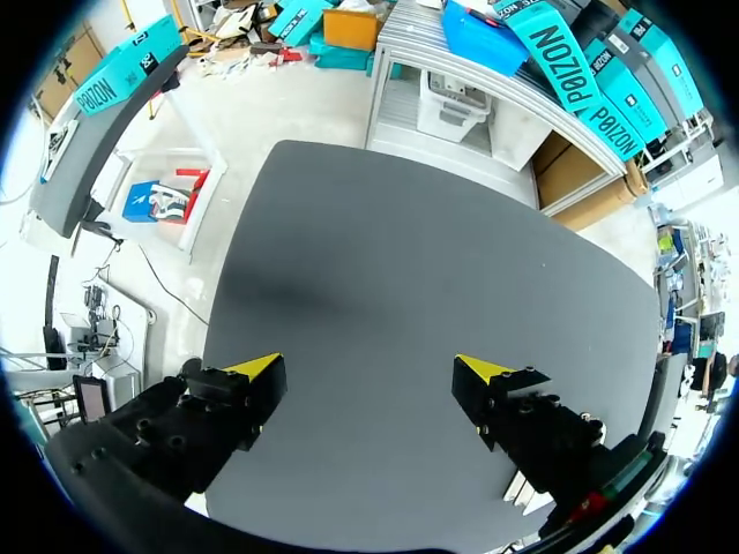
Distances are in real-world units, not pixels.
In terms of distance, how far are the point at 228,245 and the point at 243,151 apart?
1.834ft

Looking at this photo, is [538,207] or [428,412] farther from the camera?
[538,207]

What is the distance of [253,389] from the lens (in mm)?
75

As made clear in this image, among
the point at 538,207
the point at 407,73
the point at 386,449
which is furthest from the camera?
the point at 407,73

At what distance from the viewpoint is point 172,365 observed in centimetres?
92.8

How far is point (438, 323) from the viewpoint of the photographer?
0.26 meters

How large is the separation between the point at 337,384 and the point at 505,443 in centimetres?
20.6

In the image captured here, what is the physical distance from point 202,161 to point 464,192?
1447 mm

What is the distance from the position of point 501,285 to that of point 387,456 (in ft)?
0.83

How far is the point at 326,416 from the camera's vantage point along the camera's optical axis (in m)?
0.23

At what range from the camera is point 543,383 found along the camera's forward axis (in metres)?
0.06

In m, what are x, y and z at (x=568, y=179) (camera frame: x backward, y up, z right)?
(-0.853, 0.478, 1.005)

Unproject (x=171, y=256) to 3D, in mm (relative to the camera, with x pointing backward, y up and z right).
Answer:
(-1010, 96, -1079)

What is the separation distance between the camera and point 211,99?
117.0 centimetres

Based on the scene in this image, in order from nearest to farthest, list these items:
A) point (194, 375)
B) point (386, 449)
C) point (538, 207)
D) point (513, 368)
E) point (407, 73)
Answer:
point (194, 375), point (386, 449), point (513, 368), point (538, 207), point (407, 73)

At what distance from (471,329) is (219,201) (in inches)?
51.00

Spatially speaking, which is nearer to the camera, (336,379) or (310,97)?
(336,379)

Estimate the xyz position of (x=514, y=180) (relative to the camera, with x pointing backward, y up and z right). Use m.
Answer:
(-1.106, 0.518, 0.801)

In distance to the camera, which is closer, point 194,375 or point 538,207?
point 194,375

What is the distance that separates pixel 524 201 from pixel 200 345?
1.85 m

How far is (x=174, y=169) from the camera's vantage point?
1048mm

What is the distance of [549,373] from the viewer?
26.7 cm

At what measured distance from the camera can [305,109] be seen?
1.20 metres
